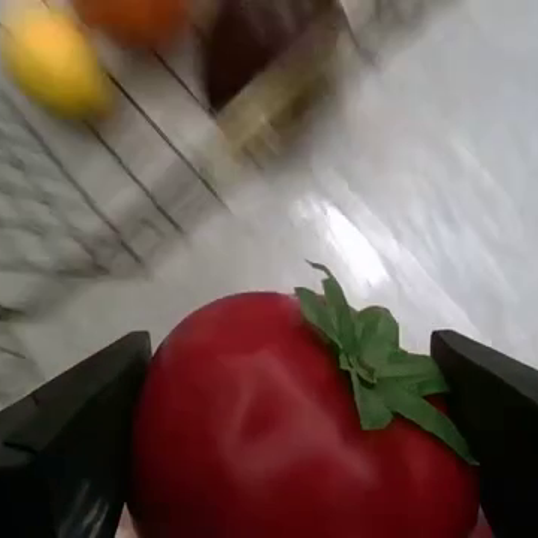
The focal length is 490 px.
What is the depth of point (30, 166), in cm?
28.7
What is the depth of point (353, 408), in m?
0.081
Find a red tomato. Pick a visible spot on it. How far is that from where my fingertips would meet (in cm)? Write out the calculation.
Where the fingertips would meet: at (296, 356), depth ≈ 10.9 cm
Red tomato: at (301, 426), depth ≈ 7.7 cm
Ahead = object depth − fingertip depth = 7.7 − 10.9 = -3.2 cm
Right of the fingertips ≈ -0.2 cm
Down from the fingertips ≈ 0.6 cm
Straight-line distance = √(ahead² + right² + down²) = √((-3.2)² + (-0.2)² + 0.6²) = 3.3 cm
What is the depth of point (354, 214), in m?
0.260
